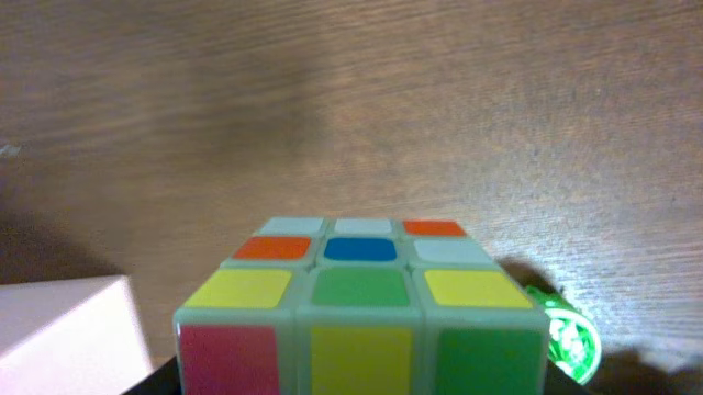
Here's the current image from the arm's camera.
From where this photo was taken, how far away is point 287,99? 18.0 cm
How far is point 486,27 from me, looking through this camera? 16.7 cm
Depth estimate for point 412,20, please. 16.8 cm
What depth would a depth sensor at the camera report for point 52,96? 18.9 cm
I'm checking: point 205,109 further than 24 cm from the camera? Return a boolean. False
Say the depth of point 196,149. 19.0 cm
